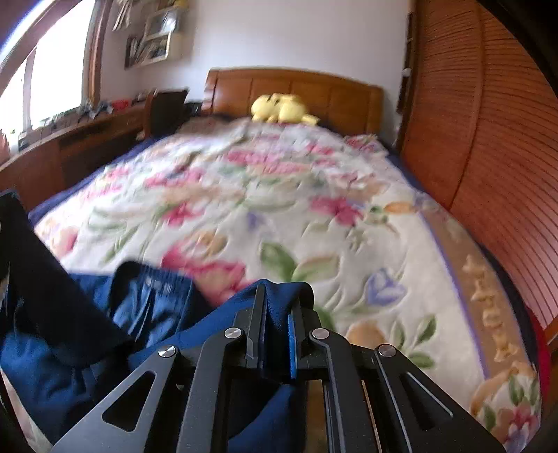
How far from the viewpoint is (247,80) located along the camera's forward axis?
1308 mm

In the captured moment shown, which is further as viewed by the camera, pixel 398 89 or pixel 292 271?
pixel 398 89

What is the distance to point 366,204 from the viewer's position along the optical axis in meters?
0.556

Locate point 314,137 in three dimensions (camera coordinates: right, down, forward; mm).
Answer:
(204, -571, 1127)

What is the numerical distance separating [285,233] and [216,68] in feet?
5.556

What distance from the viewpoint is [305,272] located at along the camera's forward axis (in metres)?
0.357

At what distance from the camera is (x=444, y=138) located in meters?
0.660

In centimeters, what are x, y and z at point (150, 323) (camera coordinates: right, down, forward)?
(-14.9, 10.0, 20.4)

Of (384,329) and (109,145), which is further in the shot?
(109,145)

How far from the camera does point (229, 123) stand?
1.249 m

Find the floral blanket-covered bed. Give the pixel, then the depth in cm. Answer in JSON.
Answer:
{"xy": [313, 208], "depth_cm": 52.7}

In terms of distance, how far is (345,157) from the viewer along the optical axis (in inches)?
35.85

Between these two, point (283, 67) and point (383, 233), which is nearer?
point (383, 233)

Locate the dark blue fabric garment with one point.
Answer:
[69,348]

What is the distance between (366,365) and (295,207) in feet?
1.557

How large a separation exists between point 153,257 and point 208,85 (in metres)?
1.645

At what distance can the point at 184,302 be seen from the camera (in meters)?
0.226

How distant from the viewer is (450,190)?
62.7 cm

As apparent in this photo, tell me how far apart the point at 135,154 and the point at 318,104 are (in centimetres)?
125.8
